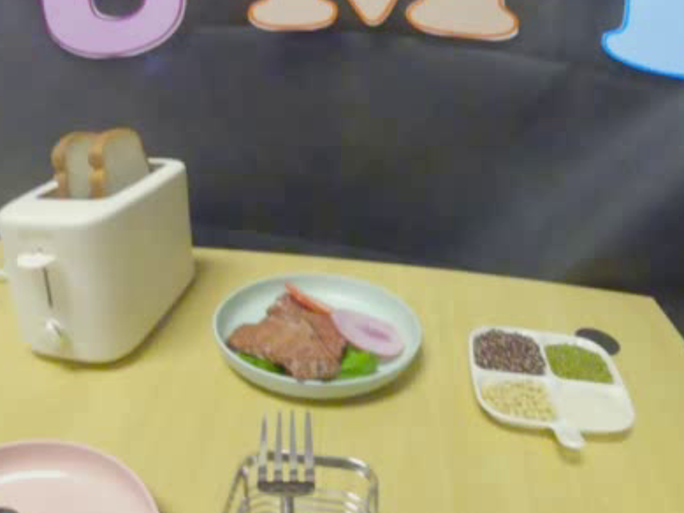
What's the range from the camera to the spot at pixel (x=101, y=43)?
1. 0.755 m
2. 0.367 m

1

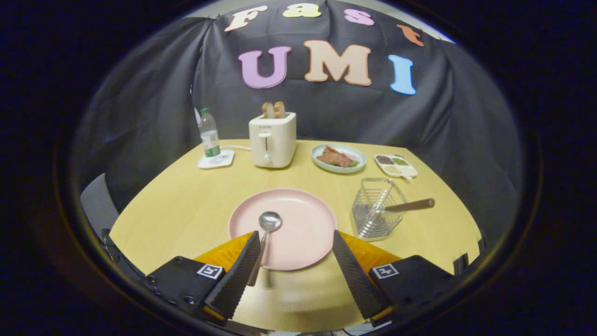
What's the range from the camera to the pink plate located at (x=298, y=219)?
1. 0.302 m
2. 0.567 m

1

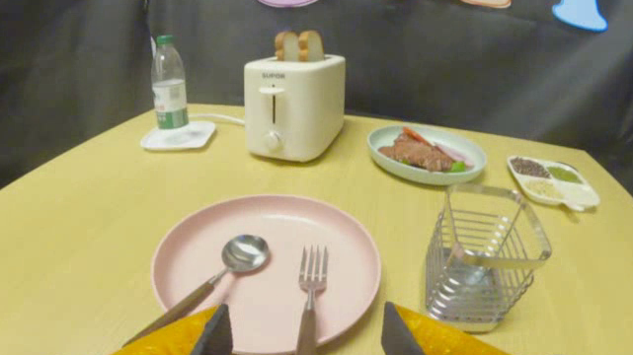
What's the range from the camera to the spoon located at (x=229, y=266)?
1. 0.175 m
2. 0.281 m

2

